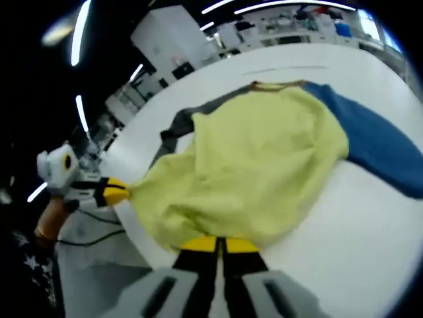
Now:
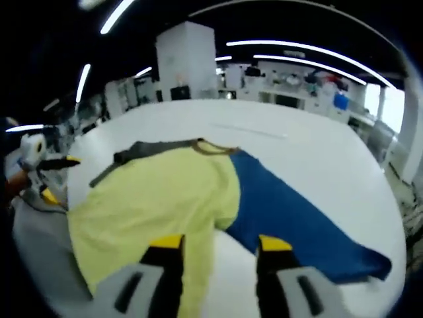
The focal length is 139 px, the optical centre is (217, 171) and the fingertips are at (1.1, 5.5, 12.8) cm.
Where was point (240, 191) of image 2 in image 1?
[335, 116]
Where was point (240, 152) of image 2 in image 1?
[307, 82]
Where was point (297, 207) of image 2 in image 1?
[382, 124]
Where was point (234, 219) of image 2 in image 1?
[348, 144]
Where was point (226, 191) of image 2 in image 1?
[323, 119]
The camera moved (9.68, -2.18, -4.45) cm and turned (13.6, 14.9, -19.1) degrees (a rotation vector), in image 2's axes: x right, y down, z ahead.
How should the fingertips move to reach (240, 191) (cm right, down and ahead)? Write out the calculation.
Match in image 1: (335, 116)
Lens distortion: too large to triangulate
Estimated depth ≈ 23.0 cm
Right of the camera = (x - centre x) × depth / focal length = (240 - 217) × 23.0 / 139 = 3.8 cm
Down from the camera = (y - centre y) × depth / focal length = (191 - 171) × 23.0 / 139 = 3.3 cm
Offset = (right, down, depth) - fingertips = (3.8, 3.3, 23.0) - (1.1, 5.5, 12.8) = (2.7, -2.2, 10.2) cm
Between the fingers? no
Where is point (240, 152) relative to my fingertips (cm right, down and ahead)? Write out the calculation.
Match in image 1: (307, 82)
Lens distortion: too large to triangulate
Estimated depth ≈ 33.1 cm
Right of the camera ≈ 5.7 cm
Down from the camera ≈ -4.5 cm
Offset = (right, down, depth) - fingertips = (5.7, -4.5, 33.1) - (1.1, 5.5, 12.8) = (4.6, -10.0, 20.3) cm
Between the fingers? no
